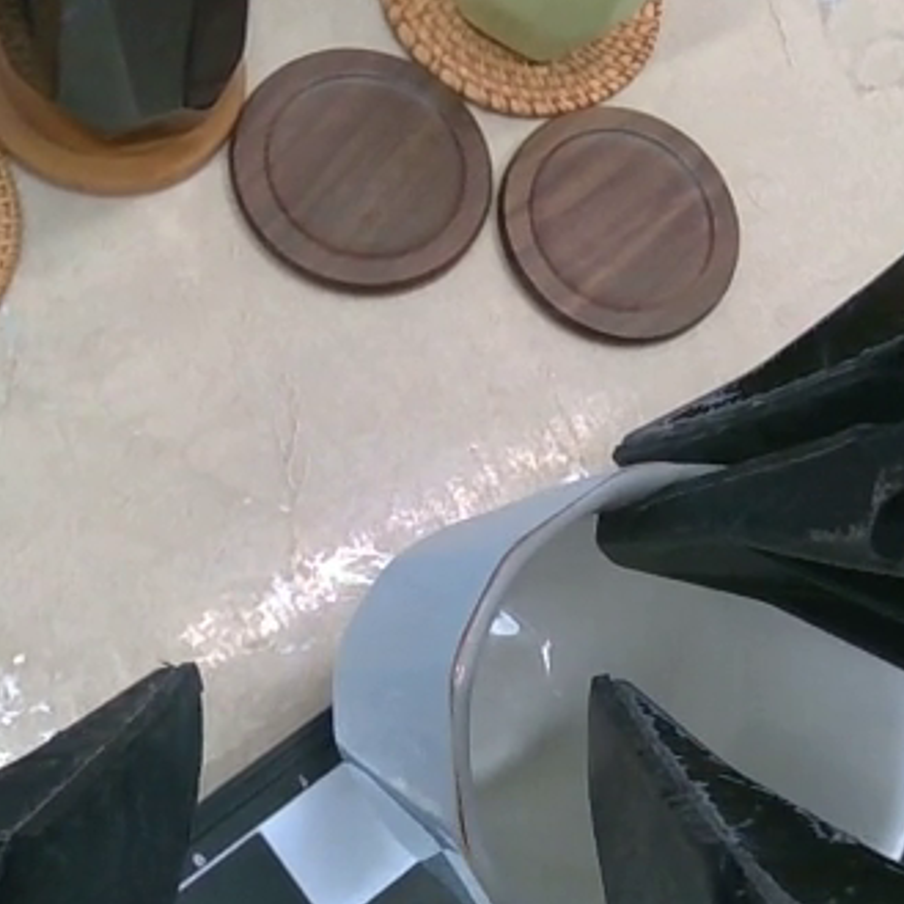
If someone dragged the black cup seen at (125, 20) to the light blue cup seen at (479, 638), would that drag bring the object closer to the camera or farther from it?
Closer.

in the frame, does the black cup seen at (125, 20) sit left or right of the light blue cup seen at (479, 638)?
Left.

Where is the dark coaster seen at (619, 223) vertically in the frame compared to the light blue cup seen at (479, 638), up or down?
Up.

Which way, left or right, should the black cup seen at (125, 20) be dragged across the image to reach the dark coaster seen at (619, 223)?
Right.

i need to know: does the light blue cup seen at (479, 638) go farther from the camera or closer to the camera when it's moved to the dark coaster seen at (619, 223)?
Farther.

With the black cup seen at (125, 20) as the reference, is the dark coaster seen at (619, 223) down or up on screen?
Down.

